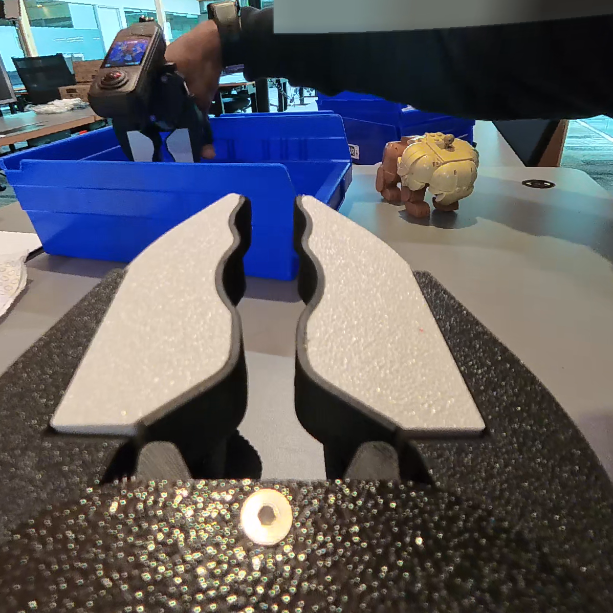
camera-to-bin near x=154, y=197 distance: 31.3 cm.
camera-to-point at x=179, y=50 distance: 36.7 cm.
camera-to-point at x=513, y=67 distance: 33.6 cm.
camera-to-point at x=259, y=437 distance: 21.8 cm.
